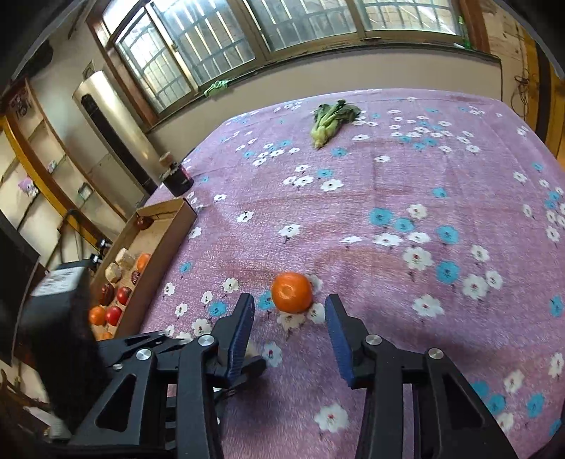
- camera-to-orange fruit at pixel (291, 289) distance (inches): 7
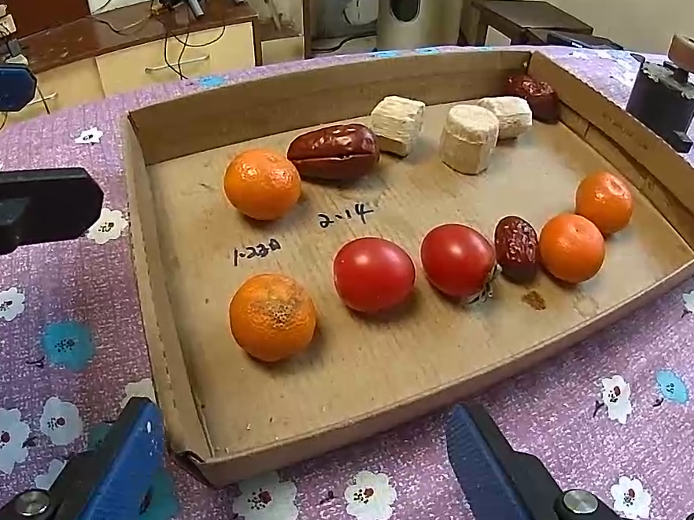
- camera-to-tray at pixel (239, 416) distance (inches): 7
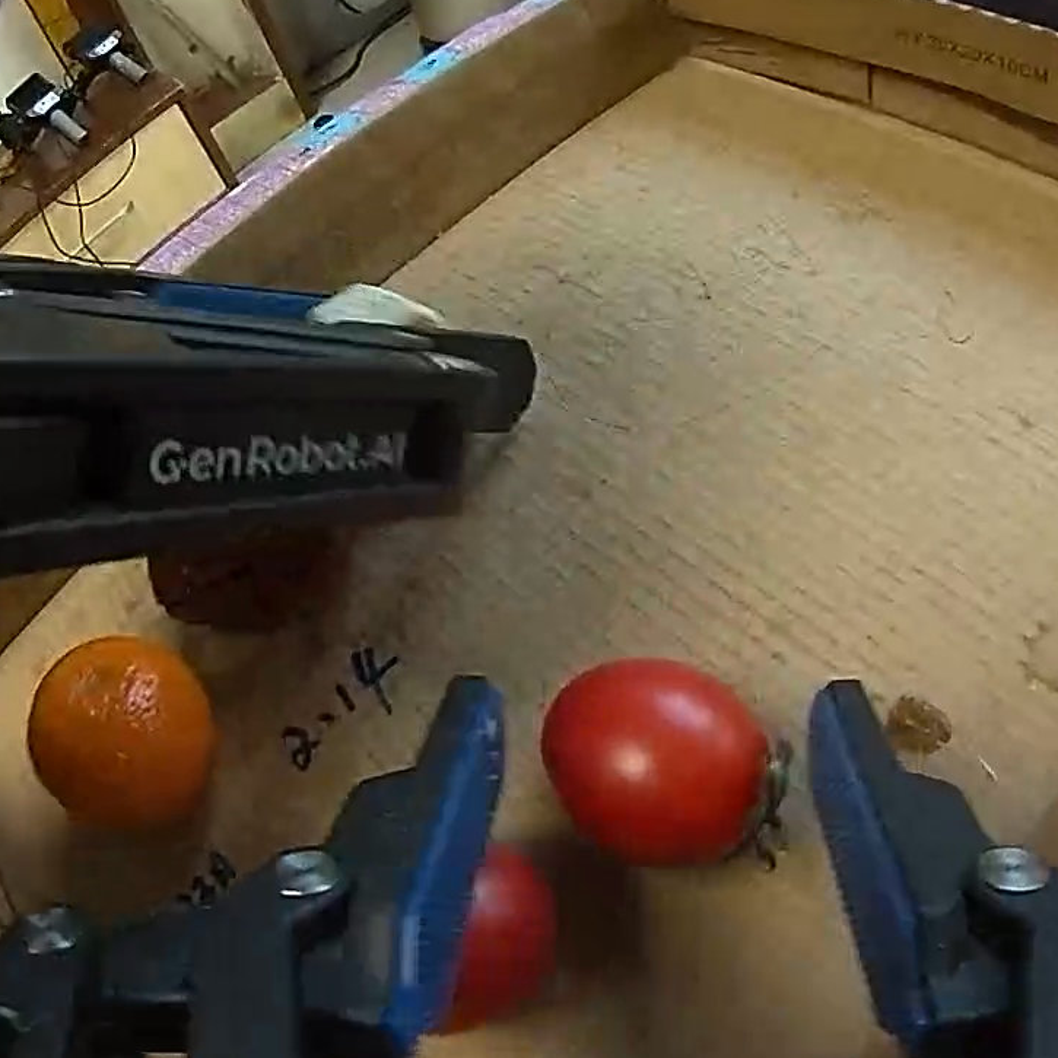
- camera-to-red tomato at pixel (663, 766) distance (inches): 4
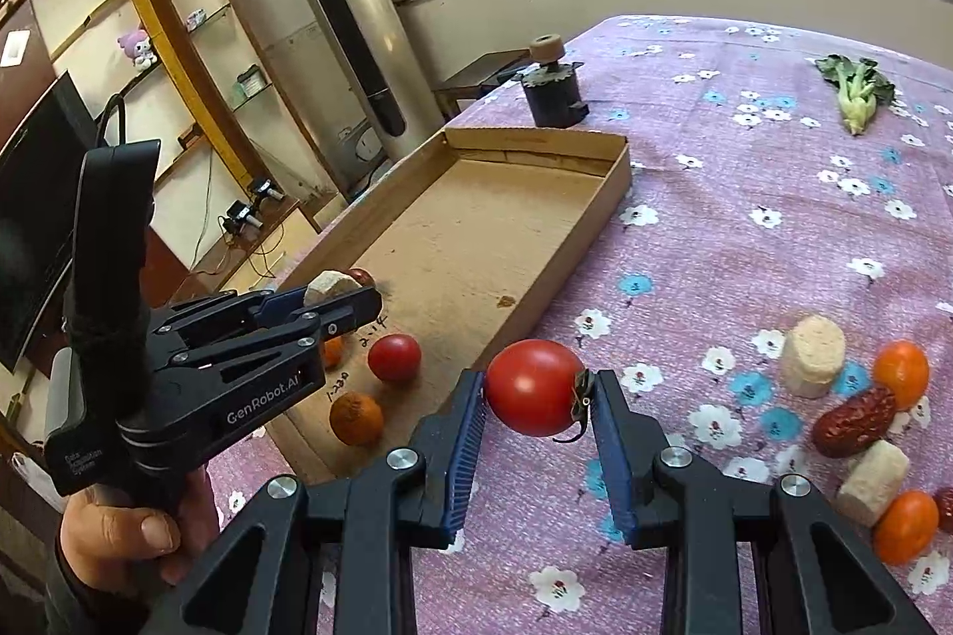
- camera-to-red tomato at pixel (530, 377) distance (inches): 4
